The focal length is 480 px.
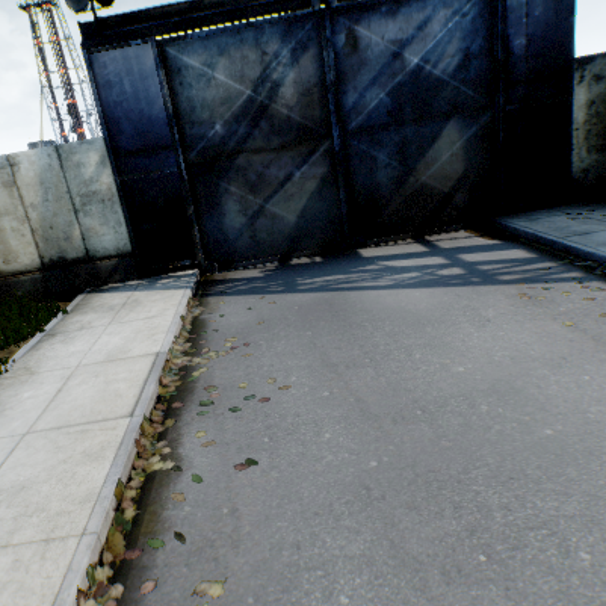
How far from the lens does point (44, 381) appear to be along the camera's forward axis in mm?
7052

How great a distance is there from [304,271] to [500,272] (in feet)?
13.7

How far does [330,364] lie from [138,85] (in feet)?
27.3

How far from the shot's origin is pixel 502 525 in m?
3.95

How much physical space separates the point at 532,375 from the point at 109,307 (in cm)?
819

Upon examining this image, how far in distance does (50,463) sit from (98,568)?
1.66 meters

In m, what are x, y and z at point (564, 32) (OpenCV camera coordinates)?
(5.90, -6.20, 11.64)

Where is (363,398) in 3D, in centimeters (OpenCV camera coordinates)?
(69, 113, 591)

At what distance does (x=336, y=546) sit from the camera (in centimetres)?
390

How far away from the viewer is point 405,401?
226 inches

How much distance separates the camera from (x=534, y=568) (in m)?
3.57

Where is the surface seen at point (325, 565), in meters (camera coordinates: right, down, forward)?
(0.15, 1.99, 3.74)

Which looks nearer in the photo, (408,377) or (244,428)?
(244,428)

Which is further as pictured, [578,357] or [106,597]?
[578,357]

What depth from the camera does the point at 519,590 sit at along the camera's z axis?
3.43 metres

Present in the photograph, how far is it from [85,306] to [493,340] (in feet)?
27.8

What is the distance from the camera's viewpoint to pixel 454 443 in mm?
4941

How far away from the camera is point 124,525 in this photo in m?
4.32

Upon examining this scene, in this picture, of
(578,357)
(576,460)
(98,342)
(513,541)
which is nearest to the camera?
(513,541)

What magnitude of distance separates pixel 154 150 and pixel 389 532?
33.4ft

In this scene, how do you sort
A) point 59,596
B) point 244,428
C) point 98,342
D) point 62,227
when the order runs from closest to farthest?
1. point 59,596
2. point 244,428
3. point 98,342
4. point 62,227

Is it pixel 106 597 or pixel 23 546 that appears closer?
pixel 106 597

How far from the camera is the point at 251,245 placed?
12476 millimetres
